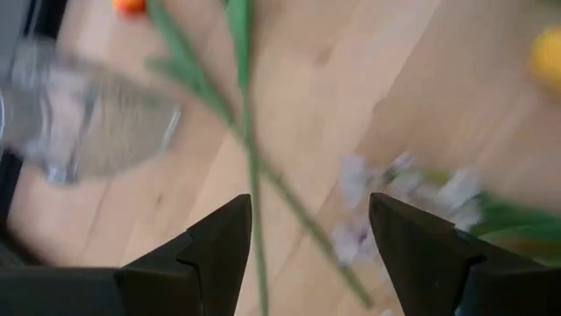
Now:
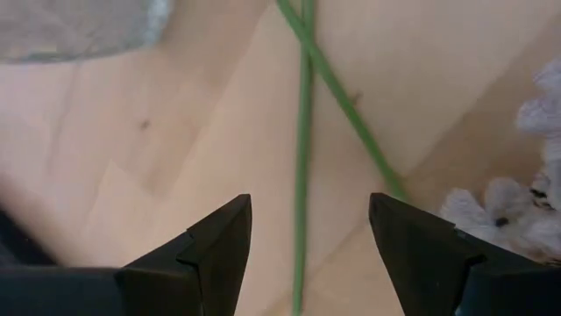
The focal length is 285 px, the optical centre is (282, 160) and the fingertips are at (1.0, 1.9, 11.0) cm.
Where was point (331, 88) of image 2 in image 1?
[267, 172]
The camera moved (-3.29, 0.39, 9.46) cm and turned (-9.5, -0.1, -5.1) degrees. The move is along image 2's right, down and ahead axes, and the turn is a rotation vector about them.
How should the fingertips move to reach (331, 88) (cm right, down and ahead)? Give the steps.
Match in image 1: (267, 172)
Lens distortion: small
Corrected for the turn = (267, 172) rotated by (9.5, 0.1, 5.1) degrees = (268, 123)
Disparity in x = 268 − 331 = -63 px
Pixels from centre = 268 − 282 = -14 px
Depth = (focal length × move right − pixels from centre × move ahead) / disparity = (285 × (-3.29) − (-14) × 9.46) / (-63) = (-937.65 − (-132.44)) / (-63) = -805.21 / (-63) = 12.8 cm
Right of the camera = (x − centre x) × depth / focal length = (331 − 282) × 12.8 / 285 = 2.2 cm
Down from the camera = (y − centre y) × depth / focal length = (88 − 160) × 12.8 / 285 = -3.2 cm
Offset = (right, down, depth) − fingertips = (2.2, -3.2, 12.8) − (1.0, 1.9, 11.0) = (1.2, -5.1, 1.8) cm
Between the fingers? no
